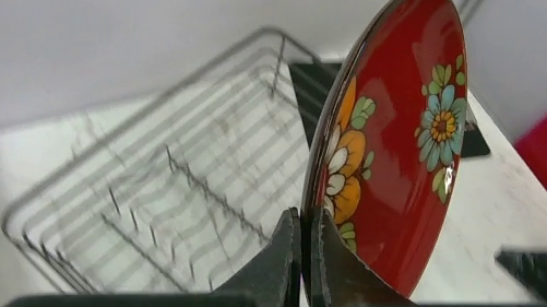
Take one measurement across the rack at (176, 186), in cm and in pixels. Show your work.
Real size ~ 39.0 cm
Edges: (66, 281), (297, 105)
Size in the image = sqrt((297 - 66)**2 + (281 - 105)**2) = 290 px
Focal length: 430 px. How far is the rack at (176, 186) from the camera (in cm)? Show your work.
Distance = focal length * real size / size in the image = 430 * 39.0 / 290 = 57.8 cm
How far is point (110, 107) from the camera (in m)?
0.60
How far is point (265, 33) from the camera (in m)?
0.63
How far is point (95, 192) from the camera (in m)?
0.54
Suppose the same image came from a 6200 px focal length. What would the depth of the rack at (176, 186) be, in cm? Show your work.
Distance = focal length * real size / size in the image = 6200 * 39.0 / 290 = 833.8 cm
